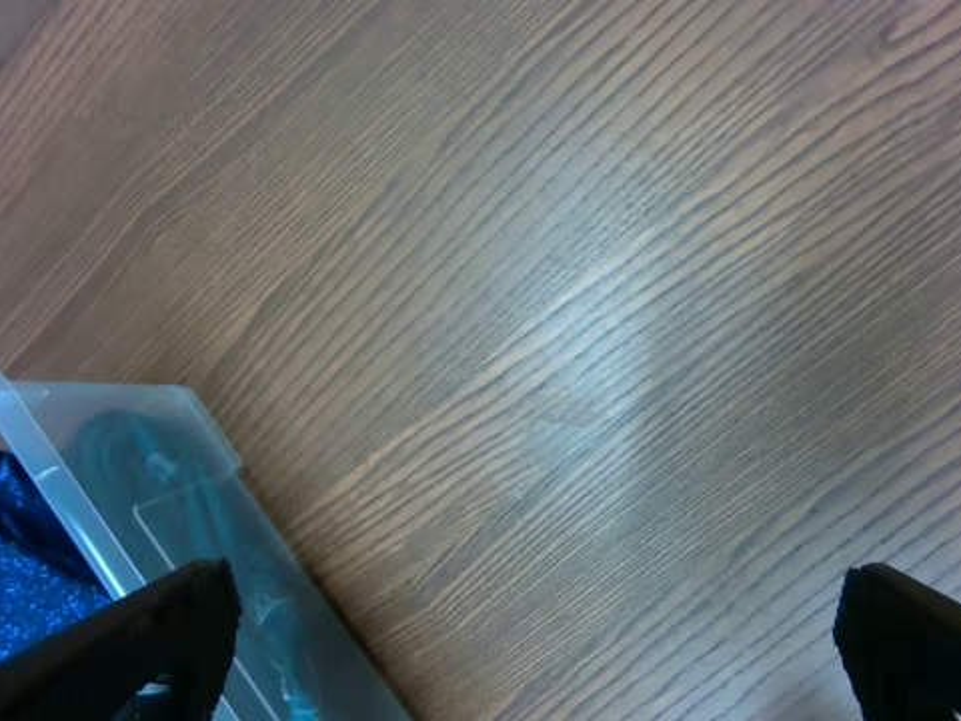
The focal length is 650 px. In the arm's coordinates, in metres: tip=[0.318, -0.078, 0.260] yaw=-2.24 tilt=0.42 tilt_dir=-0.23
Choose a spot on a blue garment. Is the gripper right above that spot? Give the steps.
Blue garment: at (3, 587)
Spot straight below the gripper: (631, 396)
Error right in the picture ≈ -0.288 m
Error up in the picture ≈ -0.085 m
Picture right, in the arm's axes = (cos(yaw), sin(yaw)) = (cos(-2.24), sin(-2.24)) = (-0.620, -0.784)
Picture up, in the arm's axes = (-sin(yaw), cos(yaw)) = (0.784, -0.620)
Move = error right * picture right + error up * picture up = -0.288 * (-0.620, -0.784) + (-0.085) * (0.784, -0.620) = (0.112, 0.278) m
New position = tip + move = (0.318, -0.078) + (0.112, 0.278) = (0.430, 0.200) m
Length of the move = sqrt(0.112^2 + 0.278^2) = 0.300 m
Lined up (within 0.02 m)? 0.300 >= 0.02, so no
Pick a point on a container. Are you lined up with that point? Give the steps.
Container: at (123, 449)
Spot straight below the gripper: (631, 396)
Error right in the picture ≈ -0.265 m
Error up in the picture ≈ -0.026 m
Picture right, in the arm's axes = (cos(yaw), sin(yaw)) = (cos(-2.24), sin(-2.24)) = (-0.620, -0.784)
Picture up, in the arm's axes = (-sin(yaw), cos(yaw)) = (0.784, -0.620)
Move = error right * picture right + error up * picture up = -0.265 * (-0.620, -0.784) + (-0.026) * (0.784, -0.620) = (0.144, 0.224) m
New position = tip + move = (0.318, -0.078) + (0.144, 0.224) = (0.462, 0.146) m
Length of the move = sqrt(0.144^2 + 0.224^2) = 0.266 m
Lined up (within 0.02 m)? 0.266 >= 0.02, so no
